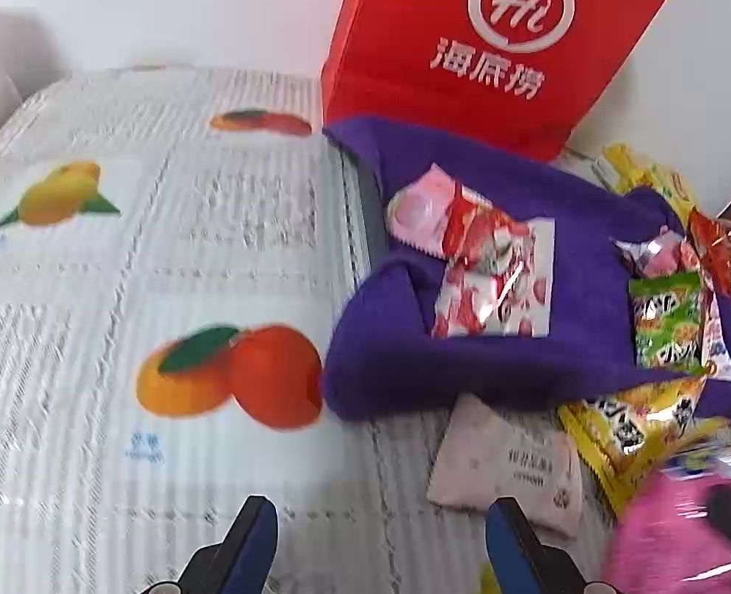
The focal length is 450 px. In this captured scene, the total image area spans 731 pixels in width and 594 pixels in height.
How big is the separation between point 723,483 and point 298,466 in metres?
0.166

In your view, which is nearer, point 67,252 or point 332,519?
point 332,519

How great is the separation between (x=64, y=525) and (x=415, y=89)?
1.188 feet

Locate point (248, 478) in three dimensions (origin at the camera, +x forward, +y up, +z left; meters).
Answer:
(0.158, -0.068, 0.046)

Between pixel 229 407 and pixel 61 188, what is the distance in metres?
0.195

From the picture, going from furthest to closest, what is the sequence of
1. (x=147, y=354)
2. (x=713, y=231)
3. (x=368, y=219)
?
(x=713, y=231), (x=368, y=219), (x=147, y=354)

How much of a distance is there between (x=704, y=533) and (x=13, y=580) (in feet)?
0.832

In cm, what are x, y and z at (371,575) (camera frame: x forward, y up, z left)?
(14.4, -10.2, -0.1)

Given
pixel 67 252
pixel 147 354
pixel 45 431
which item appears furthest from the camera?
pixel 67 252

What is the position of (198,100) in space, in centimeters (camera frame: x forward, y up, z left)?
(34.6, 17.6, 14.2)

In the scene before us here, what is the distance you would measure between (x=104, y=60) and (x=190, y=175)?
248mm

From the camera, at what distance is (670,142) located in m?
0.503

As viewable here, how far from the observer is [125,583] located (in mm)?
119

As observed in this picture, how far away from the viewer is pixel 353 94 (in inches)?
13.49

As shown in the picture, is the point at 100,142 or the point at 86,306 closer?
the point at 86,306

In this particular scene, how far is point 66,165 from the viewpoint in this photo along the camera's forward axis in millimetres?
253

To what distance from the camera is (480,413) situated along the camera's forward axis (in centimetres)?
19.1

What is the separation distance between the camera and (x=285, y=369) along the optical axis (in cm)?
19.4

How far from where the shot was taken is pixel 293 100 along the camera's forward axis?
1.260 ft

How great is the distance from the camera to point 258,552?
91 millimetres

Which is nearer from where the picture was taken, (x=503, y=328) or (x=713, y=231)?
(x=503, y=328)

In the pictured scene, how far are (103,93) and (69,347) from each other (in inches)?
11.05

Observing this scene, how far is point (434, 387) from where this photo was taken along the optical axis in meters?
0.190
